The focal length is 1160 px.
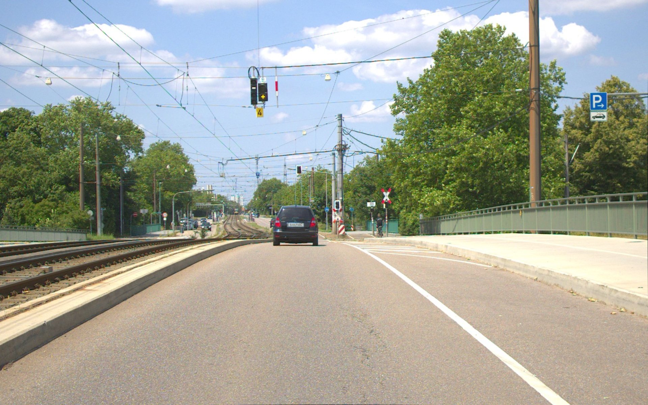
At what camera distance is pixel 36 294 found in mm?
15538

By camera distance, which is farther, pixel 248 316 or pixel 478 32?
pixel 478 32

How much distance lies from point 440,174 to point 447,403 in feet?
227

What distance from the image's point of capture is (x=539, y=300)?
1636cm

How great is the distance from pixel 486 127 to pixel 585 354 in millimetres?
67077

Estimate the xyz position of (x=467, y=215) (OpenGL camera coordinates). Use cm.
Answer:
(931, -108, -7411)

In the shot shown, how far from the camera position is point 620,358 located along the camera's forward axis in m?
10.5

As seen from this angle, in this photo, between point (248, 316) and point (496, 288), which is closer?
point (248, 316)

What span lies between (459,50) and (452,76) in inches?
73.3

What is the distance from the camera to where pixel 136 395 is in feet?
27.9

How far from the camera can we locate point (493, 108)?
7591 cm

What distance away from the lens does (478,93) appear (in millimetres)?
76651

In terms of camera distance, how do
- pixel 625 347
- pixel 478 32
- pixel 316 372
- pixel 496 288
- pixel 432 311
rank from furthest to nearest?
pixel 478 32, pixel 496 288, pixel 432 311, pixel 625 347, pixel 316 372

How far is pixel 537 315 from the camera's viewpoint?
14116mm

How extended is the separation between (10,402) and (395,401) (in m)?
2.75

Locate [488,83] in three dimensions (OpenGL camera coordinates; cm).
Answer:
(1135, 777, -7857)

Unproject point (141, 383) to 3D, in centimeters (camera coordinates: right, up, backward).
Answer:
(-140, -143, -902)

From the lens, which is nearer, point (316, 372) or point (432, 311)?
point (316, 372)

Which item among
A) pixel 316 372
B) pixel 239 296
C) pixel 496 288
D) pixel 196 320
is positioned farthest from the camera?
pixel 496 288

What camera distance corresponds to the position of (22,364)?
32.4 feet

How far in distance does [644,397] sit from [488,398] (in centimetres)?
115

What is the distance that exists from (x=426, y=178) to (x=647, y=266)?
188 ft

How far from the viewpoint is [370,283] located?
1952cm
